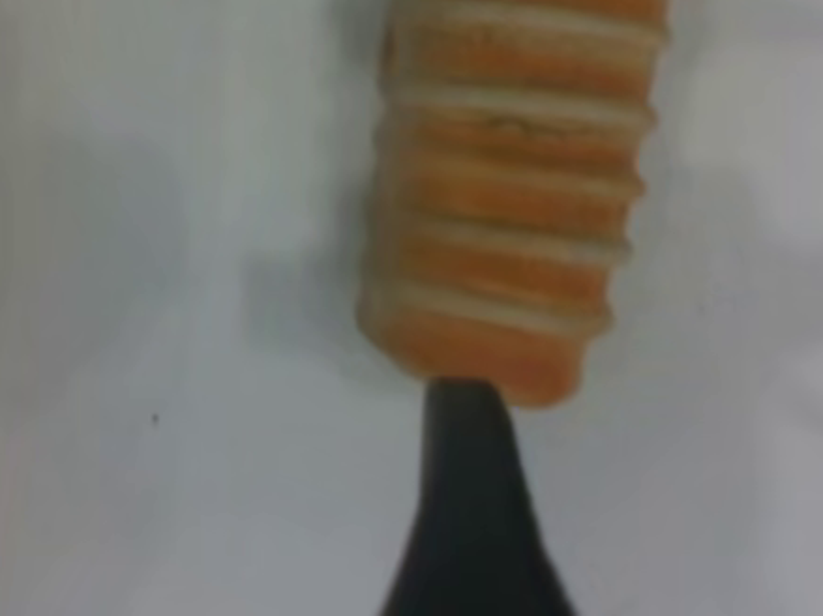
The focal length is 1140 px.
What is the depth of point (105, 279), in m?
0.30
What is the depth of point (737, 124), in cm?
29.5
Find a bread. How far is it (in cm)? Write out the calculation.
Pixel: (527, 27)
Endpoints: (385, 63), (648, 104)
Size in pixels = √((648 - 385)² + (104 - 63)²) = 266 px
True size ≈ 6.1 cm
Distance = focal length · true size / size in pixels = 1140 · 6.1 / 266 = 26.1 cm
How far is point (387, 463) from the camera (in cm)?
29.7
